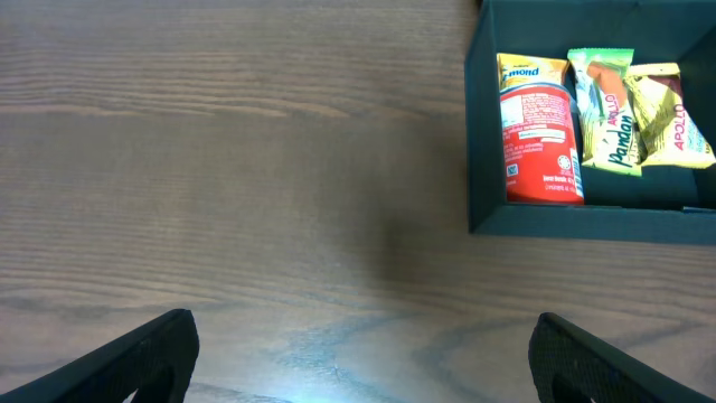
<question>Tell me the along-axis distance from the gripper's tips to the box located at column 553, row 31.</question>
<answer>About 11.2 in.</answer>
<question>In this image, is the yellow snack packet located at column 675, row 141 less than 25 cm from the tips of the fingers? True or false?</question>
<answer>False.</answer>
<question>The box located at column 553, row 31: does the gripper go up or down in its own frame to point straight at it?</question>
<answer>Up.</answer>
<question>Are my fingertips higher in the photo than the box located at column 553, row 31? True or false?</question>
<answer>False.</answer>
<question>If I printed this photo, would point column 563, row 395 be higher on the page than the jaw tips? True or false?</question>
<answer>False.</answer>
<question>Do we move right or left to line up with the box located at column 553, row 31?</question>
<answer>Right.</answer>
